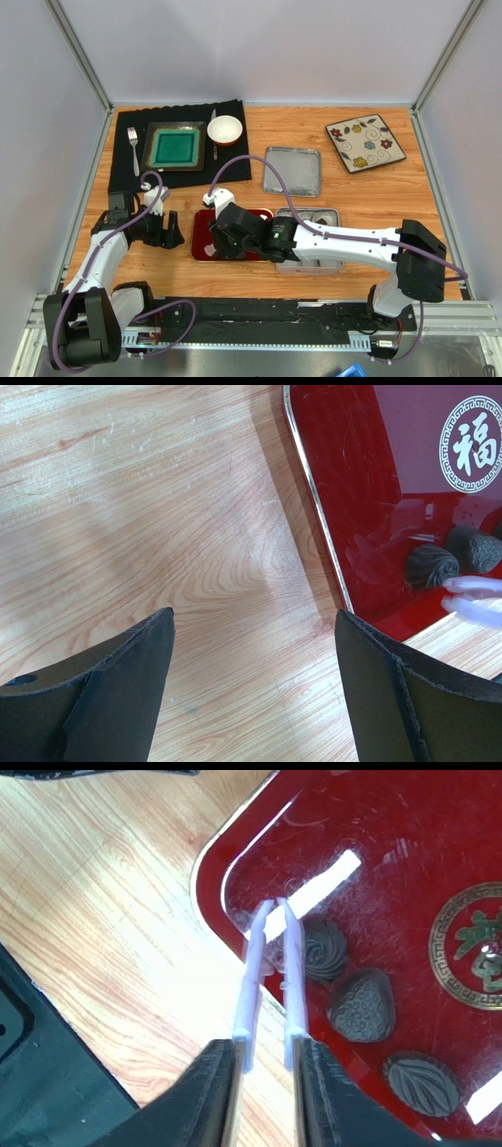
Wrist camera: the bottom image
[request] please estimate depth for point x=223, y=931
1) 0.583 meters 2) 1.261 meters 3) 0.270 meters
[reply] 3)
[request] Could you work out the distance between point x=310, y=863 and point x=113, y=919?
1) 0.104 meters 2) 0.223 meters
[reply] 1)
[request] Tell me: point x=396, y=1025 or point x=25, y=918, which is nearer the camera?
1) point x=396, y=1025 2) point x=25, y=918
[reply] 1)
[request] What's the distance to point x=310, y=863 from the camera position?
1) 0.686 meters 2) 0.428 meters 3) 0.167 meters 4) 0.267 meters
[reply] 4)
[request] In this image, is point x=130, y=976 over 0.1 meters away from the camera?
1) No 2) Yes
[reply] 2)
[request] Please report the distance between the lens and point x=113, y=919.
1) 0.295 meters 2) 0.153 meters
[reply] 1)
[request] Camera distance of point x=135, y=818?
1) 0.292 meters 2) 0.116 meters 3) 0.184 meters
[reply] 1)
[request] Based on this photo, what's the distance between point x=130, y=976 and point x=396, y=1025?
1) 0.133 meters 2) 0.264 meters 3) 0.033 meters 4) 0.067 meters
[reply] 1)
